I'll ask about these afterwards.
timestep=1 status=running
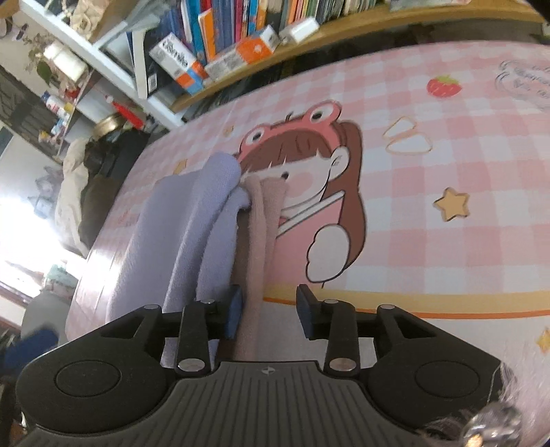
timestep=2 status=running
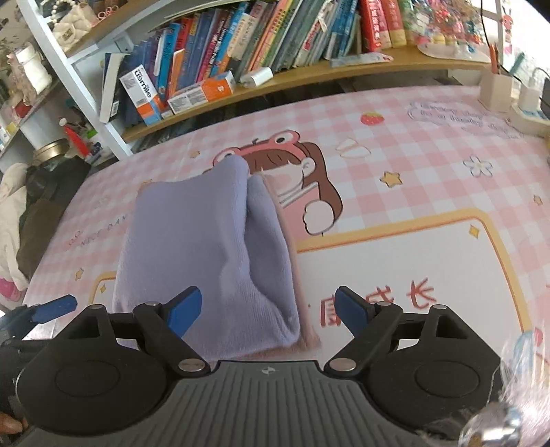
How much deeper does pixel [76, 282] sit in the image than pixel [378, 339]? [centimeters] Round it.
The camera's distance to pixel [76, 282] is greater than its distance to pixel [378, 339] by 27 cm.
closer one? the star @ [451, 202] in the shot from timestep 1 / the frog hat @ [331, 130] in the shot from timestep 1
Of the star @ [451, 202] in the shot from timestep 1 and the frog hat @ [331, 130] in the shot from timestep 1, the shallower in depth is the star.
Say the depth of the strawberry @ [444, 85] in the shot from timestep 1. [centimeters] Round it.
The camera is separated from the strawberry @ [444, 85] in the shot from timestep 1 by 18 cm.
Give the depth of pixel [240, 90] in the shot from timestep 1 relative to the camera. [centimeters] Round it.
Pixel [240, 90] in the shot from timestep 1 sits 53 cm from the camera.
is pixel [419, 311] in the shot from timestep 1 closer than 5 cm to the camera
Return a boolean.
false
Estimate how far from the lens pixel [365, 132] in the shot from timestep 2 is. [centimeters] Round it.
Relative to the camera, pixel [365, 132] in the shot from timestep 2 sits at a depth of 32 cm.
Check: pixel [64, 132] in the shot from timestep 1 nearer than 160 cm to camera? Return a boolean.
true
